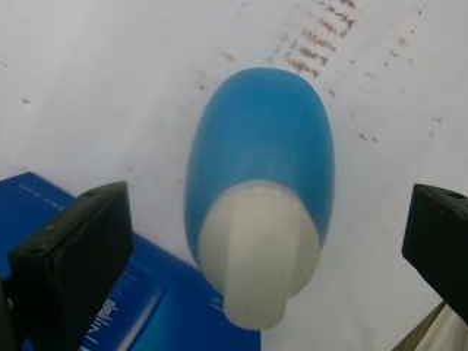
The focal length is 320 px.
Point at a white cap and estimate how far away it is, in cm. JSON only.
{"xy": [259, 246], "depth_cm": 7.7}
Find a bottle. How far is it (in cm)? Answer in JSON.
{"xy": [259, 179], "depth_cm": 8.9}
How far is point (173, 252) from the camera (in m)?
0.300
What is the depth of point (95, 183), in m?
0.285
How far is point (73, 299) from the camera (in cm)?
6.7
